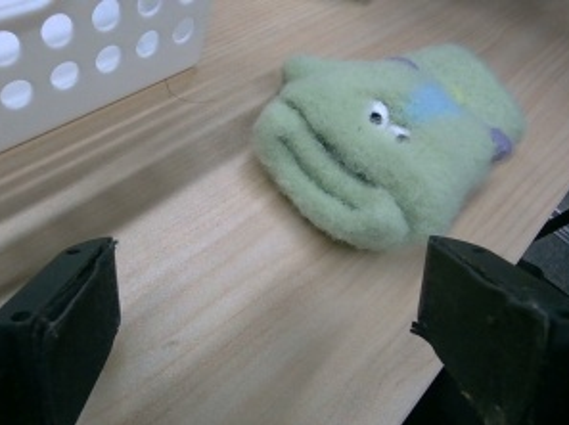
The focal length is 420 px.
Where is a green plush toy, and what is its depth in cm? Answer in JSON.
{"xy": [386, 133], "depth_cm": 13.5}
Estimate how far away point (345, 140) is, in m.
0.13
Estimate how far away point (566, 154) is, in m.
0.19
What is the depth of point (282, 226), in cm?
13.9
